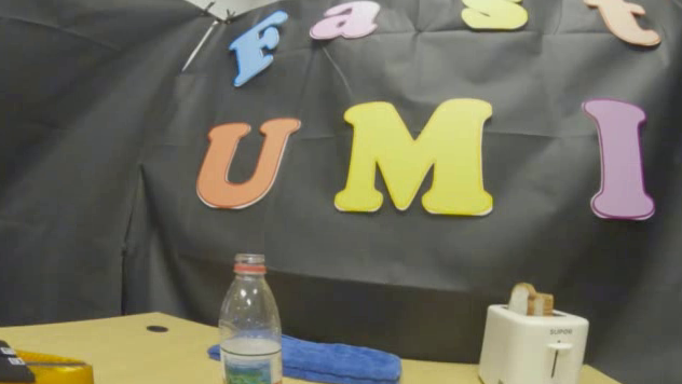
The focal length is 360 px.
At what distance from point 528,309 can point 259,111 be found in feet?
3.051

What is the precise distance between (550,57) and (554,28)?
5.50 inches

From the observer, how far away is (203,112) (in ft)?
3.869

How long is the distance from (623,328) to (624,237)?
0.669 feet

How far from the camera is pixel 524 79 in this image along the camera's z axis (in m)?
0.695

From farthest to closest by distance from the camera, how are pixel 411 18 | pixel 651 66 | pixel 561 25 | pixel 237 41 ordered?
pixel 237 41 → pixel 411 18 → pixel 561 25 → pixel 651 66

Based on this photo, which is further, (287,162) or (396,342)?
(287,162)

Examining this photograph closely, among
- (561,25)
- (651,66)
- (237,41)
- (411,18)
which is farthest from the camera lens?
(237,41)

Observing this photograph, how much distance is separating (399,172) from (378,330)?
385 mm

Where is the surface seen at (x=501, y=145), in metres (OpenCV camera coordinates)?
(0.325, -0.121, 0.661)

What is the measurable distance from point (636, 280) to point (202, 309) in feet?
3.431

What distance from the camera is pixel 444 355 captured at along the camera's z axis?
1.997 ft

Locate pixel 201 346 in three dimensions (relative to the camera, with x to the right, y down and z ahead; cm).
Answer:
(-31.0, 35.3, 62.6)

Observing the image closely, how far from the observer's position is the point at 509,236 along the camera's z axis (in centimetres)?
59.3

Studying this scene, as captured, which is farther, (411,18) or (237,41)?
(237,41)

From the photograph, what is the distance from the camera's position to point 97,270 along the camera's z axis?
0.945 metres

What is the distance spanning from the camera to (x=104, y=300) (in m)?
0.938

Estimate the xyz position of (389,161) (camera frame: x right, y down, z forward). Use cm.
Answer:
(10.3, -7.8, 75.6)

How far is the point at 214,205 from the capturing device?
0.956m

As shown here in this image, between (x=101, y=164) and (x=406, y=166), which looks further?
(x=101, y=164)

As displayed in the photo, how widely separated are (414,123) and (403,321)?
0.493 metres

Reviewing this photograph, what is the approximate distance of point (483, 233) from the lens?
61.8 cm

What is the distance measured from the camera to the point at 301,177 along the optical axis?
2.777 feet
